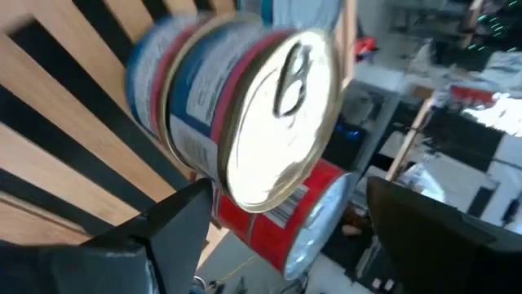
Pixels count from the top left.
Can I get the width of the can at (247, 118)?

6.6 cm

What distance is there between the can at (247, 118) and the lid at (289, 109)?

2.7 cm

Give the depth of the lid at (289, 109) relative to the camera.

11.9 cm

